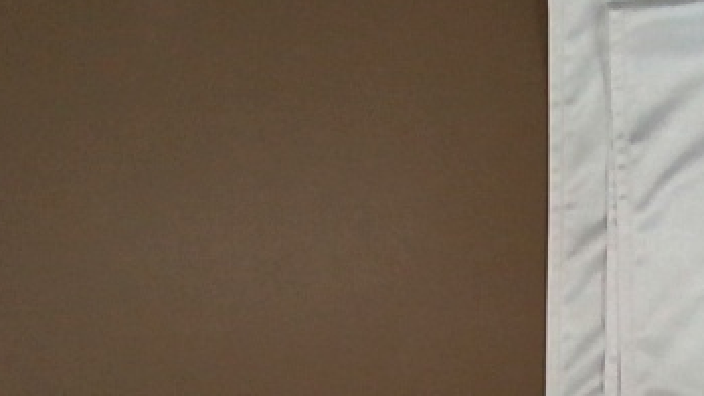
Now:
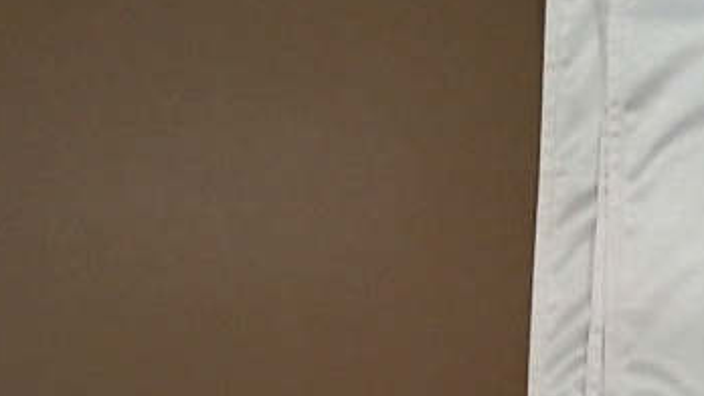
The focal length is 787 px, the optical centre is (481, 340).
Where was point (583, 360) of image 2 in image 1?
[600, 390]
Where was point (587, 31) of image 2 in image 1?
[590, 69]
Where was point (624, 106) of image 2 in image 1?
[629, 139]
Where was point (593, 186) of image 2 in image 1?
[602, 218]
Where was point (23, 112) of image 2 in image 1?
[62, 170]
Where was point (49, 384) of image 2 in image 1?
out of view
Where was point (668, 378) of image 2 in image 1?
out of view
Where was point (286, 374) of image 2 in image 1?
out of view
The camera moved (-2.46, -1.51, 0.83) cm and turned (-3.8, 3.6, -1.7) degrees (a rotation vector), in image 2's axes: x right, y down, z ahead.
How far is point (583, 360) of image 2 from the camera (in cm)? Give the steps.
In image 1: (600, 390)
Lens distortion: small
Without the rotation = (600, 390) rotated by (3.8, -3.6, 1.7) degrees = (549, 340)
Disparity in x = 549 - 583 = -34 px
Pixels from centre = 549 - 481 = 68 px
Depth = (focal length · move right - pixels from centre · move ahead) / disparity = (787 · (-2.46) - 68 · 0.83) / (-34) = (-1936.02 - 56.44) / (-34) = -1992.46 / (-34) = 58.6 cm
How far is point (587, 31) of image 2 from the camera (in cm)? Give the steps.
In image 1: (590, 69)
Lens distortion: small
Without the rotation = (590, 69) rotated by (3.8, -3.6, 1.7) degrees = (551, 14)
Disparity in x = 551 - 587 = -36 px
Pixels from centre = 551 - 481 = 70 px
Depth = (focal length · move right - pixels from centre · move ahead) / disparity = (787 · (-2.46) - 70 · 0.83) / (-36) = (-1936.02 - 58.1) / (-36) = -1994.12 / (-36) = 55.4 cm
